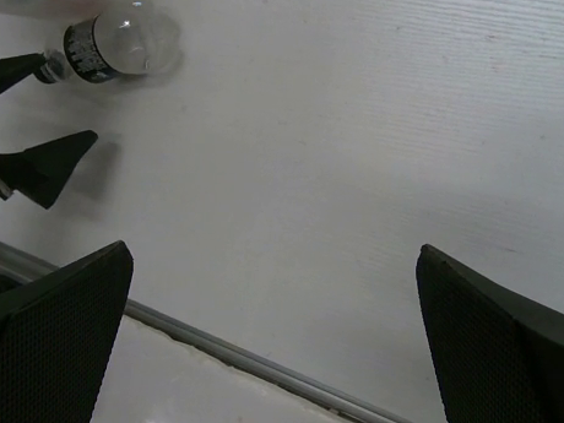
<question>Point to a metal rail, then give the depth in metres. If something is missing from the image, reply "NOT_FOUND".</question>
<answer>(269, 370), 0.437 m</answer>
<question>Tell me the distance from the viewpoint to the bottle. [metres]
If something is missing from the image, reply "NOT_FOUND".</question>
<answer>Along the camera's viewing axis, the bottle is 0.412 m out.</answer>
